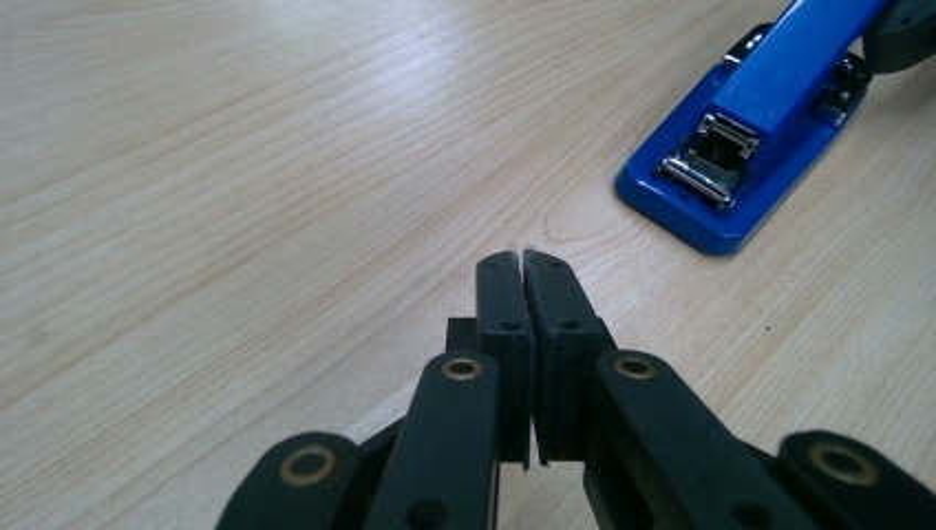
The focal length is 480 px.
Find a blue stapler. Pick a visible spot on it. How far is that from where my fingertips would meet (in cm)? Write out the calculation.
Where the fingertips would meet: at (509, 297), depth ≈ 11.4 cm
Blue stapler: at (716, 166), depth ≈ 16.3 cm
Forward = object depth - fingertip depth = 16.3 - 11.4 = 4.9 cm
Right of the fingertips ≈ 7.5 cm
Down from the fingertips ≈ -4.1 cm
Total distance = √(forward² + right² + down²) = √(4.9² + 7.5² + (-4.1)²) = 9.9 cm
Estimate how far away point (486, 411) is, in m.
0.062
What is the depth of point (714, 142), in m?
0.163
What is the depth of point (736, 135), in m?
0.154
